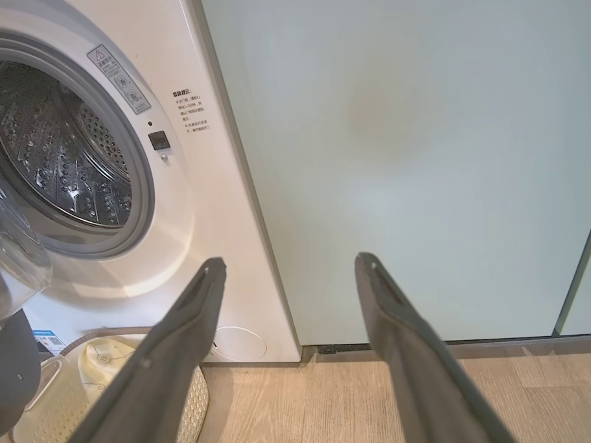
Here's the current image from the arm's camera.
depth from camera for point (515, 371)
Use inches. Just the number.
21.4
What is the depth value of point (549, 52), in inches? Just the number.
11.3
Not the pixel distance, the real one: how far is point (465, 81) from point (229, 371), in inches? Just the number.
24.7
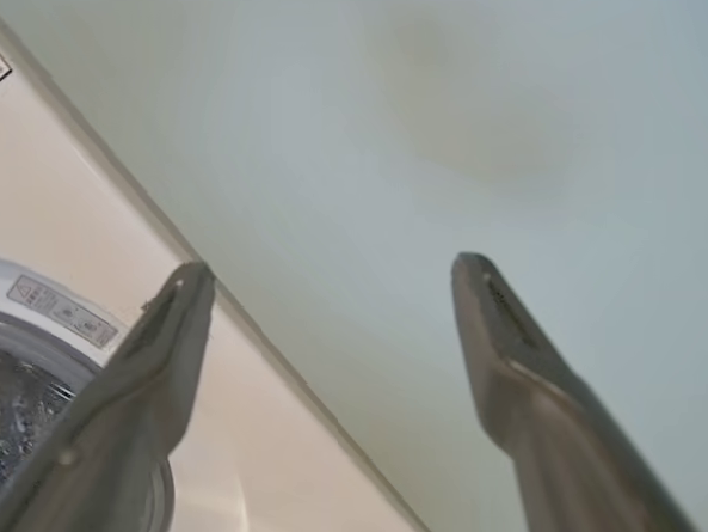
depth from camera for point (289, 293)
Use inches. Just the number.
15.1
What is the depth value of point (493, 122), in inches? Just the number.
13.1
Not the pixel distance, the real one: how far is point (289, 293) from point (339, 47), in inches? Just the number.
6.4
